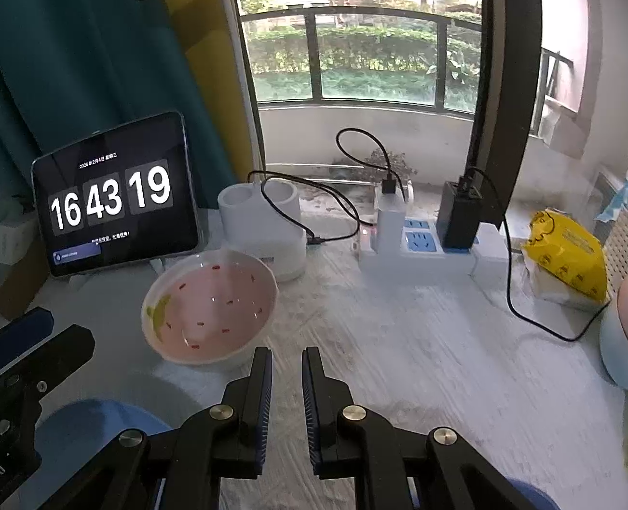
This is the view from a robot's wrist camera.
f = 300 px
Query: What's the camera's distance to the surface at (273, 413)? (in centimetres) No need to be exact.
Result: around 21 cm
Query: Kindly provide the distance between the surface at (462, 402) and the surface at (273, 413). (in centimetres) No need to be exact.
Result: around 16 cm
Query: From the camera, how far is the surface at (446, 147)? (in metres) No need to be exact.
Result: around 1.61 m
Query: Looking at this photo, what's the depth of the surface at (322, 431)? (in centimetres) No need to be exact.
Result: around 7 cm
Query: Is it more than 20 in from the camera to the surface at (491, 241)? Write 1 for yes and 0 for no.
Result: 0
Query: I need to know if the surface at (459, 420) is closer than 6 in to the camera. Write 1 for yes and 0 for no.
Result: 0
